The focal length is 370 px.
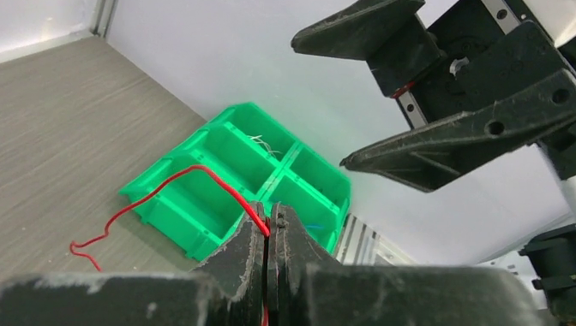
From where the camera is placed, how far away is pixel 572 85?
0.185 metres

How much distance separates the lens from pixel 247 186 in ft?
2.505

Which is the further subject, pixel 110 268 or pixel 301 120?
pixel 301 120

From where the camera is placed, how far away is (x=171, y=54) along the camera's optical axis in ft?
2.727

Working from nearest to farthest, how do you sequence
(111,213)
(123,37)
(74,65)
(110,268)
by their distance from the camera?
(110,268) → (111,213) → (74,65) → (123,37)

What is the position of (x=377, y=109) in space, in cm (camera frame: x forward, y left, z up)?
(74.7, -17.9, 10.8)

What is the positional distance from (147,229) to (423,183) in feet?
1.544

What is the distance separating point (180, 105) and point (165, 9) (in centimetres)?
20.5

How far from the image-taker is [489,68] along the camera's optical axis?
0.737ft

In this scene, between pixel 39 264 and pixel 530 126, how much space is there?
542 millimetres

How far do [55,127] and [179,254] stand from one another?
299 millimetres

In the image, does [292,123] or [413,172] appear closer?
[413,172]

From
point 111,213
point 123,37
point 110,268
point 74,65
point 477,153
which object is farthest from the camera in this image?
point 123,37

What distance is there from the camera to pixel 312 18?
27.55 inches

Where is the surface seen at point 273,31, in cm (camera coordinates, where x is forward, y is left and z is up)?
(73.5, 2.9, 26.2)

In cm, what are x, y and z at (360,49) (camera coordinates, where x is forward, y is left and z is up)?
(26.7, -5.2, 8.2)

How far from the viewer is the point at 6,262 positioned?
0.447 meters

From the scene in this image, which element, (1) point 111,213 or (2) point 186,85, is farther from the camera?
(2) point 186,85

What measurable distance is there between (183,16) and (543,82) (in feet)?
2.412

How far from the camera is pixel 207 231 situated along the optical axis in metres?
0.541

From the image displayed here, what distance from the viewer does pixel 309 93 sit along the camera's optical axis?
77.6cm

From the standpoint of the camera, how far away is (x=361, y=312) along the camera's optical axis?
0.031 metres

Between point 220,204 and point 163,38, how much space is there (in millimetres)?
422
